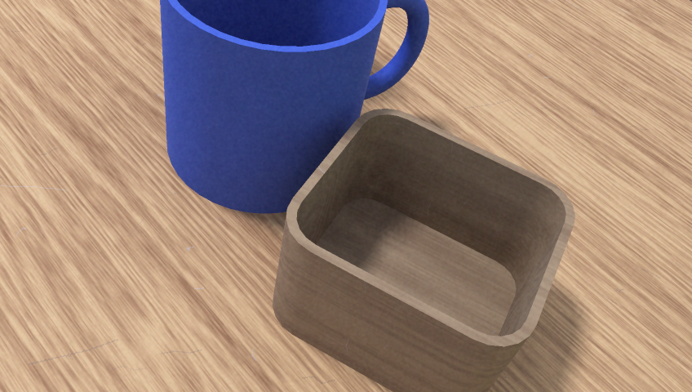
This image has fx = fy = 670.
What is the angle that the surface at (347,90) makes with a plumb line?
0°
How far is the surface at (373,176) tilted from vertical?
0°
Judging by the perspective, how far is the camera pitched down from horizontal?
48°
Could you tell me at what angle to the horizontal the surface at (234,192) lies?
90°
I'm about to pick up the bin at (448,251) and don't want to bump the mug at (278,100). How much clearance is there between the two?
0.7 centimetres
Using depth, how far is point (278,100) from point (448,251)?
10.3 centimetres
